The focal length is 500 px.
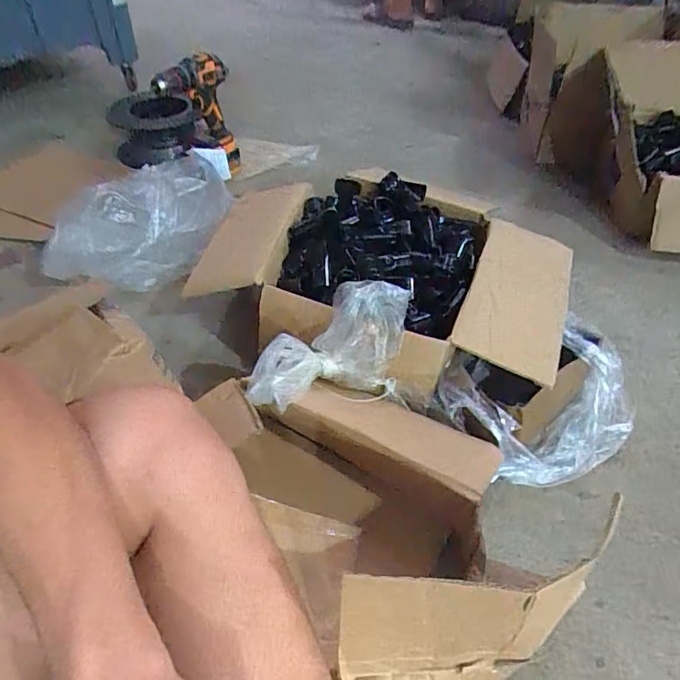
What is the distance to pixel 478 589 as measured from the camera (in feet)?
1.10

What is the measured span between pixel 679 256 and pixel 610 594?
2.144 ft

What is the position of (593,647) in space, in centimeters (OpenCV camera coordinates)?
(26.5, 32.1, 51.8)

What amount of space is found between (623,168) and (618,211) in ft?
0.26

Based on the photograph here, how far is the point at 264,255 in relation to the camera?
86.2 centimetres

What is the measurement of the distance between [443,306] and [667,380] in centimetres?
36.7

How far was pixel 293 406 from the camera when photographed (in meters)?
0.57

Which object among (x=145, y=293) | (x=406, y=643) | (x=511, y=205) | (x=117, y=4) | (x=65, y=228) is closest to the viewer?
(x=406, y=643)

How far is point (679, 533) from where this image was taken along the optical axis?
601 mm

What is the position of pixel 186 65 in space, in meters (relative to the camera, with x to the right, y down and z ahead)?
(-0.347, -0.617, 1.138)

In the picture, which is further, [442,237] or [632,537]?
[442,237]

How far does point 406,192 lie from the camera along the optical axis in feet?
2.87

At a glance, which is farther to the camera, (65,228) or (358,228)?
(65,228)

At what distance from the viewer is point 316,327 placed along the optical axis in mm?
694

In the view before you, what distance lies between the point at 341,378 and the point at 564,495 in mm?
320

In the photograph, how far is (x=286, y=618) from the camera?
38.7cm

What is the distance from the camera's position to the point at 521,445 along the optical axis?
623 mm

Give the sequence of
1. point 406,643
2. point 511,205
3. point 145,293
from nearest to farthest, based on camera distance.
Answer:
point 406,643 → point 145,293 → point 511,205

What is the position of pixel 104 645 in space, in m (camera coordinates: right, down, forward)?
(-0.136, 0.176, 0.282)

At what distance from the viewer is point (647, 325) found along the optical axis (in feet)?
2.66

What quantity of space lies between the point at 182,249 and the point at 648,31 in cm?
115.5

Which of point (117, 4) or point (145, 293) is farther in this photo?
point (117, 4)

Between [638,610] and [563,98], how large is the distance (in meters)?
1.02
